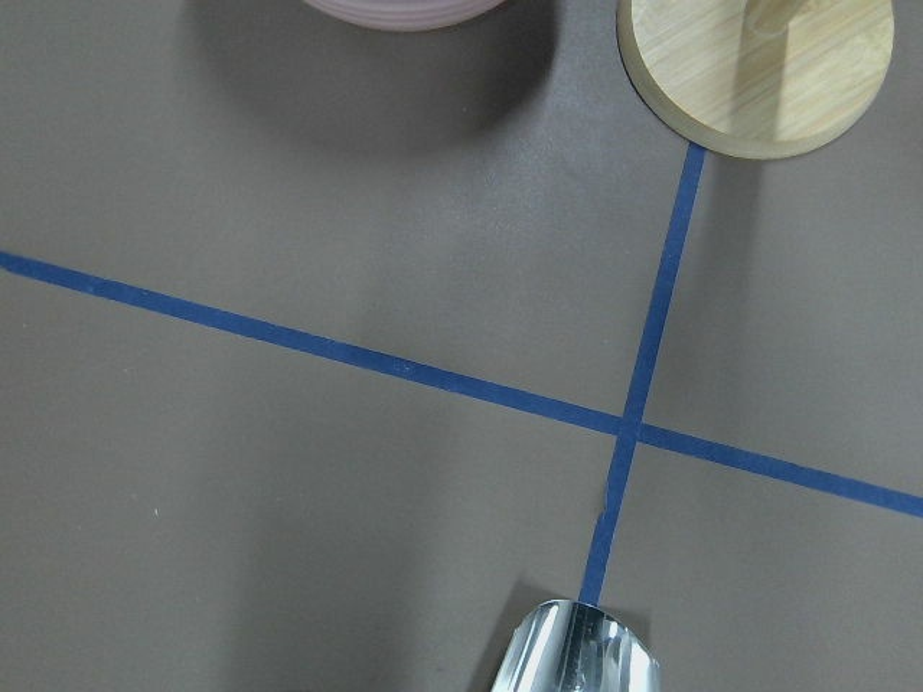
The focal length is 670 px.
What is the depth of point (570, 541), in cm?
33.6
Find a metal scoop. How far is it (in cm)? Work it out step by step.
Pixel: (568, 648)
Edges: (509, 645), (642, 645)
Span in the image = 642 - 509 = 133 px
Physical span ≈ 6.4 cm
Distance = focal length · physical span / span in the image = 670 · 6.4 / 133 = 32.2 cm
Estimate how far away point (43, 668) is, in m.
0.323
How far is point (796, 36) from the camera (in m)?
0.356
